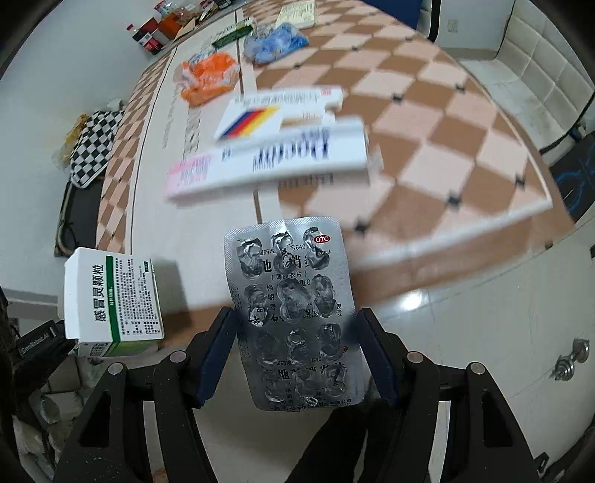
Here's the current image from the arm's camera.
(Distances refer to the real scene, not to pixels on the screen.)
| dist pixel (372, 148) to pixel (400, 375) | 173 millimetres |
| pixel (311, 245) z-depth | 114 millimetres |
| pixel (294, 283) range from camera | 111 millimetres |
